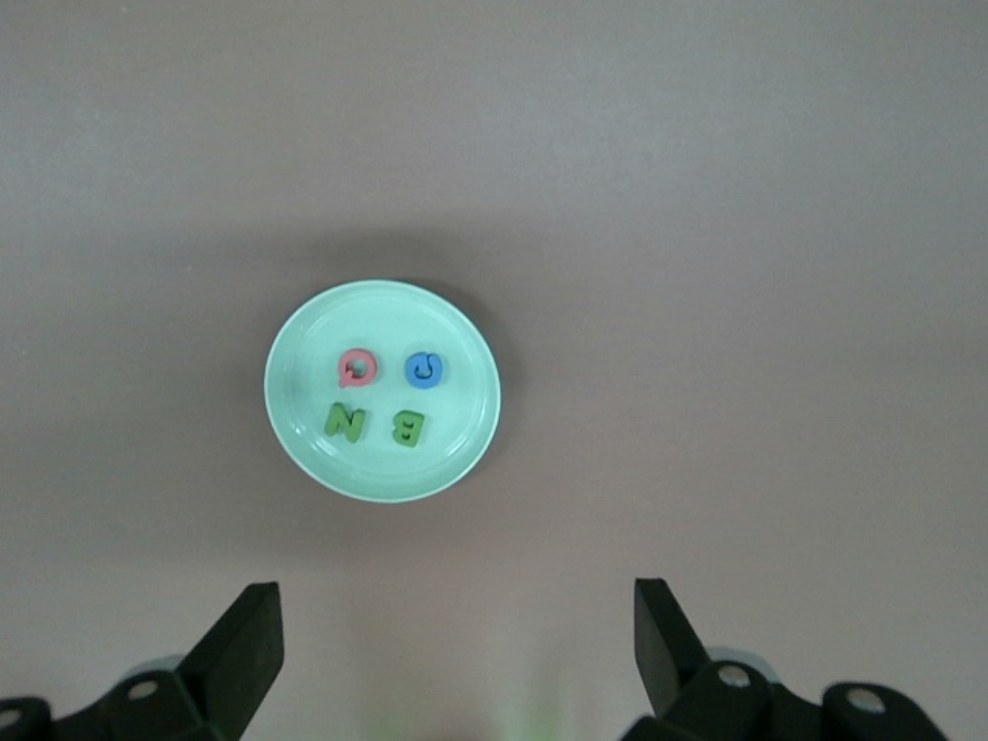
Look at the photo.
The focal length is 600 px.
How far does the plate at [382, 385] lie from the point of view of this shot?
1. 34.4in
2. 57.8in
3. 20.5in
3. 20.5in
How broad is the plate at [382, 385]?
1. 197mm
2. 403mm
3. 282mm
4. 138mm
1. 197mm
